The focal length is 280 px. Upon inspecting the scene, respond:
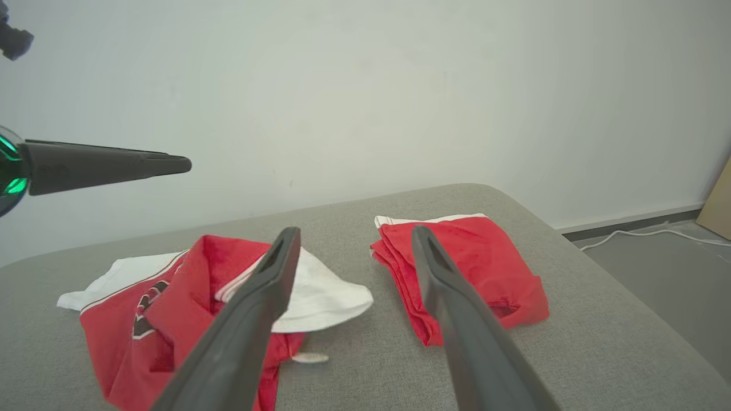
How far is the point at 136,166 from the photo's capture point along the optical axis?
0.535ft

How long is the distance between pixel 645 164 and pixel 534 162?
14.19 inches

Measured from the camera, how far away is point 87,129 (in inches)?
21.91

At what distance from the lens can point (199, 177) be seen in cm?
62.8

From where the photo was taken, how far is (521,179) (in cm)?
73.0

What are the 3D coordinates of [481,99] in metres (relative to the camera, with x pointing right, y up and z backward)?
(0.263, 0.230, -0.623)

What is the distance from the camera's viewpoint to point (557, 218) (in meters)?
0.809

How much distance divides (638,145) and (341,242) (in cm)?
86.3

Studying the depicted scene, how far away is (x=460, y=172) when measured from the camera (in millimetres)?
698

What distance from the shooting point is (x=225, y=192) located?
2.135 ft

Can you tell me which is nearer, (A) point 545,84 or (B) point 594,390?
(B) point 594,390

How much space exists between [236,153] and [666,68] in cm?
104.1

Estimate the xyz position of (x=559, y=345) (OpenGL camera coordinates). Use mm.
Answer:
(185, -135, -257)

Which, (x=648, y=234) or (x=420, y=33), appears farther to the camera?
(x=648, y=234)

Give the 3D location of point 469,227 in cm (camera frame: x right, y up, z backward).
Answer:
(12.9, -3.1, -34.3)

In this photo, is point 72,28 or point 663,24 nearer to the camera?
point 72,28

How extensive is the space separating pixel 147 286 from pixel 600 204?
1.070m

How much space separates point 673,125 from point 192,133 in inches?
47.30

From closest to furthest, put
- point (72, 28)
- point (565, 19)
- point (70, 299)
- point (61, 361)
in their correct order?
point (61, 361) < point (70, 299) < point (72, 28) < point (565, 19)

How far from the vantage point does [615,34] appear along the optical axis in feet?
1.941

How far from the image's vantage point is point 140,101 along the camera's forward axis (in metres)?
0.546

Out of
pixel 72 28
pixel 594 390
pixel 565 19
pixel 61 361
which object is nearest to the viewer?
pixel 594 390

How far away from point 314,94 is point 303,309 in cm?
45.5
